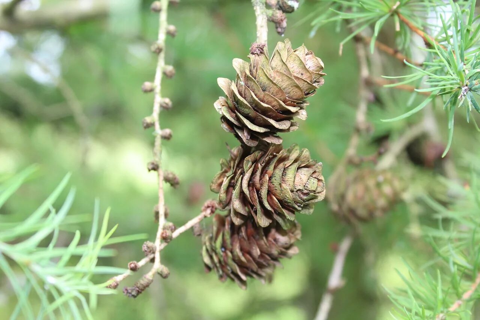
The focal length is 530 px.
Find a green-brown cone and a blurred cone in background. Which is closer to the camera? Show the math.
Green-brown cone: pixel (269, 184), depth: about 12.4 cm
Blurred cone in background: pixel (365, 194), depth: about 18.6 cm
Depths: 12.4 < 18.6
Closer: green-brown cone
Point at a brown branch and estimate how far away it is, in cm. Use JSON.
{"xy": [175, 234], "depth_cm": 11.9}
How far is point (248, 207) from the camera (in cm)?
12.5
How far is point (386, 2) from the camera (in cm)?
13.6
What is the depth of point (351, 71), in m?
0.27
